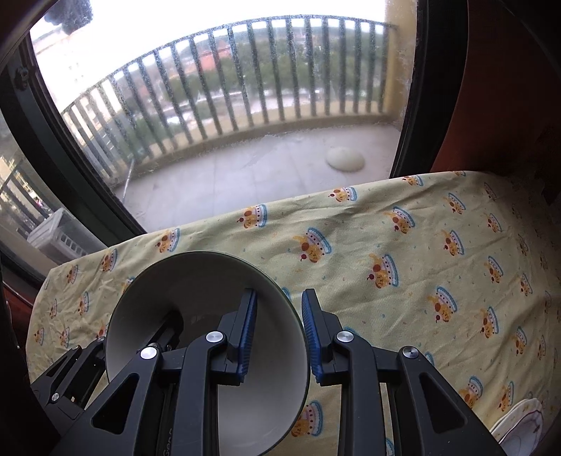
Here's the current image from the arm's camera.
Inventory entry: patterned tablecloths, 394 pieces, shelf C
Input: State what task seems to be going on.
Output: handling a rounded vessel at a table
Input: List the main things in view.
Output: gripper, round grey vessel, patterned tablecloth, white dish edge, window, balcony railing
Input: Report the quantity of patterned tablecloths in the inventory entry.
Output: The entry lists 394 pieces.
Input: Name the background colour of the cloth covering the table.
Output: The cloth has a cream background.
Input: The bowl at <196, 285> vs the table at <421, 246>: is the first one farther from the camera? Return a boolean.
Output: false
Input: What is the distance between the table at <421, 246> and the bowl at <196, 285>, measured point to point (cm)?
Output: 23.9 cm
